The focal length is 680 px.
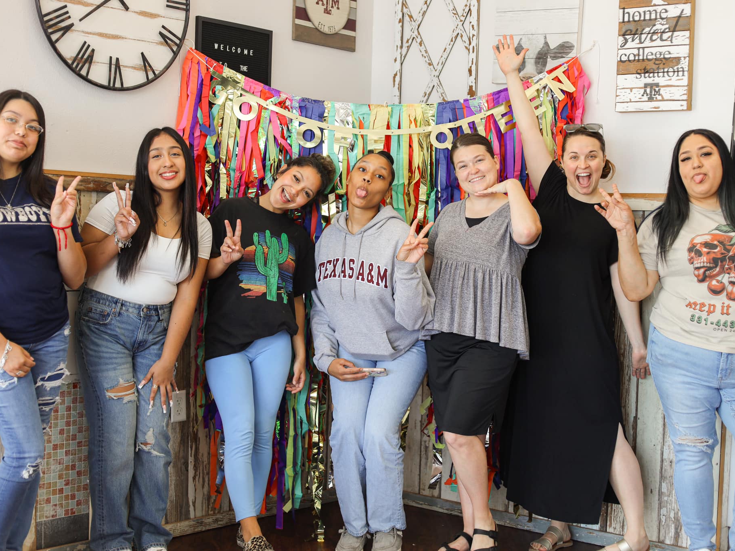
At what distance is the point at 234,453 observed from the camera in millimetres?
2391

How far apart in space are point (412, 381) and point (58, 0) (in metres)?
1.78

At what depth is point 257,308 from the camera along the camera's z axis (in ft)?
8.03

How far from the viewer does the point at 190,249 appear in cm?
228

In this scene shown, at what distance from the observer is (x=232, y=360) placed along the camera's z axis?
242 cm

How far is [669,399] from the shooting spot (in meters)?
2.27

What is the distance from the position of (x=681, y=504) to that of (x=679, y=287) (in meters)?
0.73

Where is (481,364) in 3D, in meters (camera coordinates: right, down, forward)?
(0.38, 0.30, 2.26)

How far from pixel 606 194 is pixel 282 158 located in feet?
4.21

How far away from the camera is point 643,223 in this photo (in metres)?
2.37

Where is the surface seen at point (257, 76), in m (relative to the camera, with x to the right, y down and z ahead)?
(-0.46, -0.84, 2.90)

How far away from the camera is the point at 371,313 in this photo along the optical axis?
2.41 m

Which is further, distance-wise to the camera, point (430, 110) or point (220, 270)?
point (430, 110)

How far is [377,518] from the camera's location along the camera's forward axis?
7.91ft

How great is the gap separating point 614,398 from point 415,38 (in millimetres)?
1874

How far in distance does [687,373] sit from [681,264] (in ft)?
1.17

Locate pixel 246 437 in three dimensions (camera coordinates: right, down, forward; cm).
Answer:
(-42, 57, 240)

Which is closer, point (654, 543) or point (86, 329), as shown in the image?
point (86, 329)

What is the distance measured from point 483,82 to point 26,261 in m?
2.01

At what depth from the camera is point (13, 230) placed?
6.31 ft
